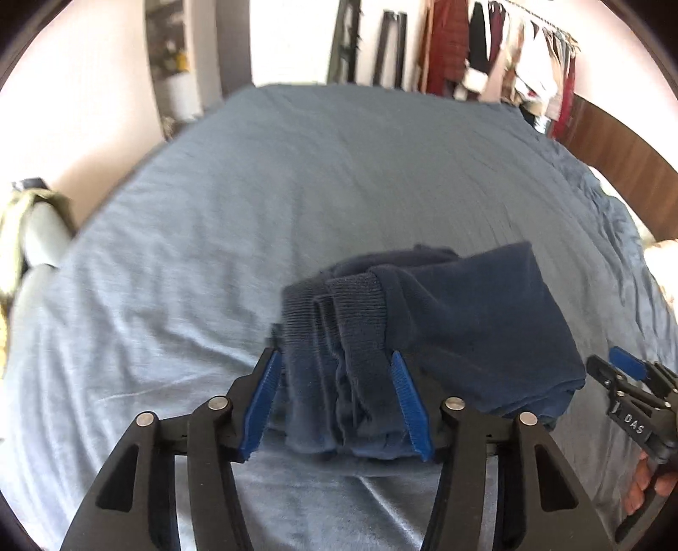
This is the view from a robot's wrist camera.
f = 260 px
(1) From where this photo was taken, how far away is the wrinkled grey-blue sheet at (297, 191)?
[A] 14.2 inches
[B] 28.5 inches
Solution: A
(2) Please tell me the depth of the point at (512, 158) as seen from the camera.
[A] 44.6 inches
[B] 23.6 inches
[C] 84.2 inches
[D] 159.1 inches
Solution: B
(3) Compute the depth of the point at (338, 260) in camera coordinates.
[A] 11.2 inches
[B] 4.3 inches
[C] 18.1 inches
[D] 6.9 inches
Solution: A
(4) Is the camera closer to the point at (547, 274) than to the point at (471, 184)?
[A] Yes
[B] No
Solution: A
